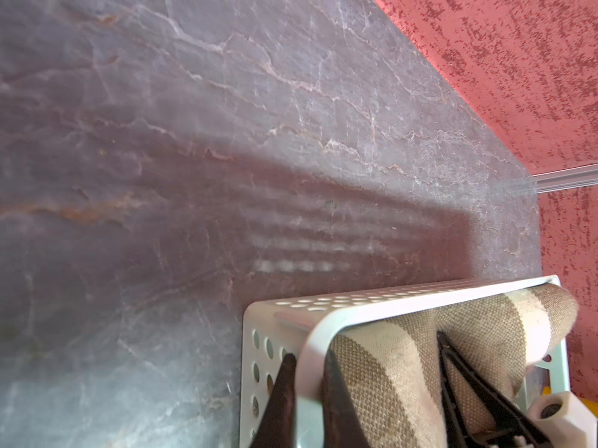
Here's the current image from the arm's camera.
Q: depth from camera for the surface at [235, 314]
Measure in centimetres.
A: 14.8
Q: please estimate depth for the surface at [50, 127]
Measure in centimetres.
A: 11.1
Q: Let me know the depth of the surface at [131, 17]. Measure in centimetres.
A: 13.1
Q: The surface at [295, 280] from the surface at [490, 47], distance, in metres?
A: 0.369
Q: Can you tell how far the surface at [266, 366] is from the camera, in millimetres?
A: 122
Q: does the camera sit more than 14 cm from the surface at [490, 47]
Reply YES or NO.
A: YES
